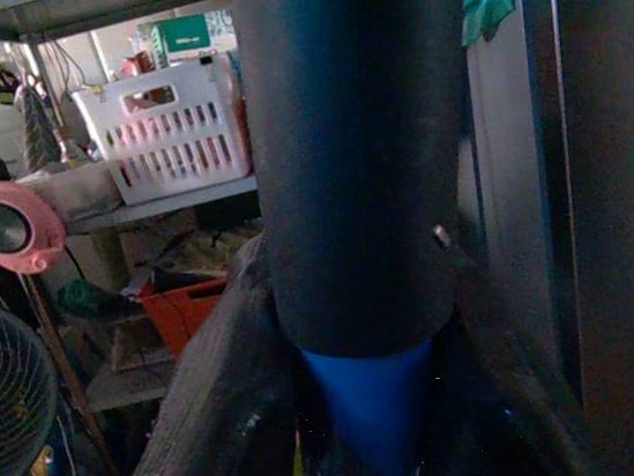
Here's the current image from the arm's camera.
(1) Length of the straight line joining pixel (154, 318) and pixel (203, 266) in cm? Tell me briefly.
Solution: Roughly 13.7 centimetres in a straight line.
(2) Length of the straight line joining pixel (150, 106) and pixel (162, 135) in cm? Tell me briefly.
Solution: Roughly 5.0 centimetres in a straight line.
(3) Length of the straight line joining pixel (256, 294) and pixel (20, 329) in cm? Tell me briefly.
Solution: Roughly 69.4 centimetres in a straight line.
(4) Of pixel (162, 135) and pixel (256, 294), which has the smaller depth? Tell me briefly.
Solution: Closer: pixel (256, 294)
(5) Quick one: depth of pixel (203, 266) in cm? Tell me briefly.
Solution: 91.6 centimetres from the camera.
